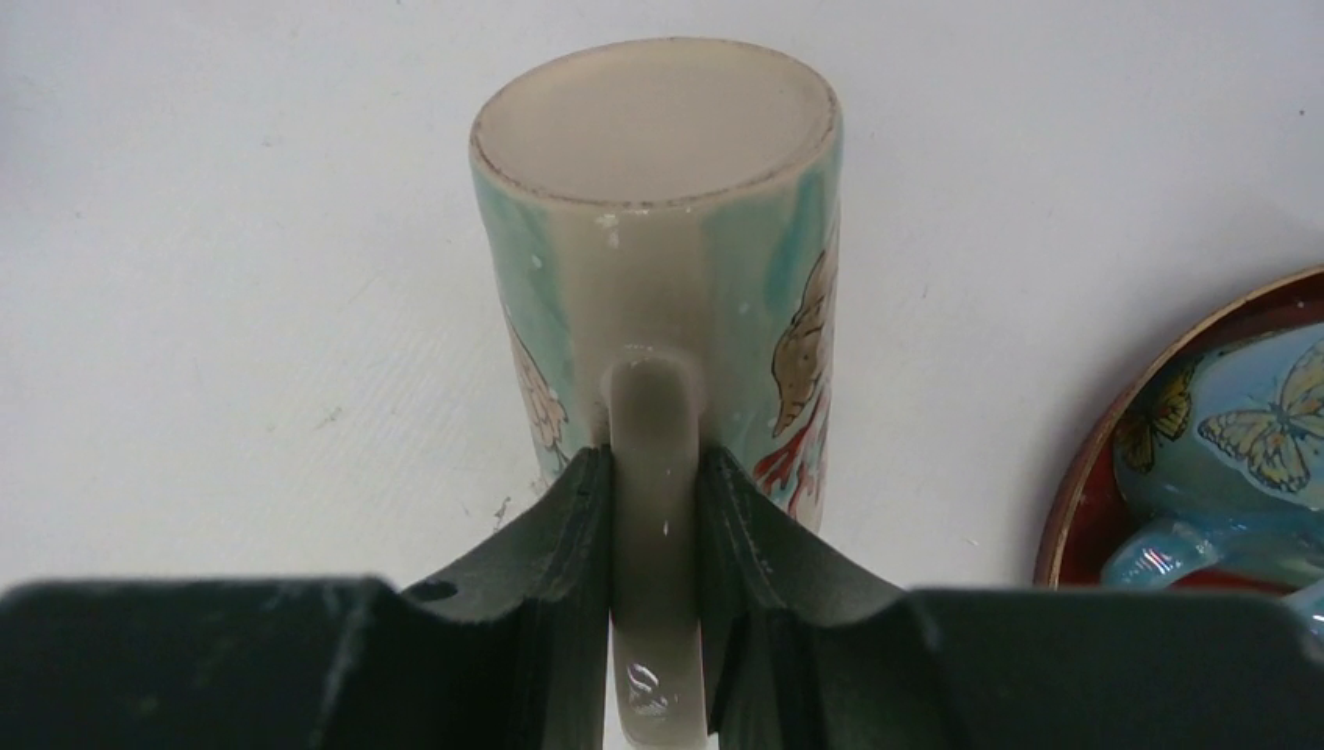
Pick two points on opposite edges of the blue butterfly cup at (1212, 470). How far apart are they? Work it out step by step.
Actual size ≈ 7.3 cm
Opposite edges: (1212, 350), (1212, 567)
Size in pixels = 567 - 350 = 217 px
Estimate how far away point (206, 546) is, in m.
0.259
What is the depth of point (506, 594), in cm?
7.2
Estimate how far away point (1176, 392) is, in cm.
23.1
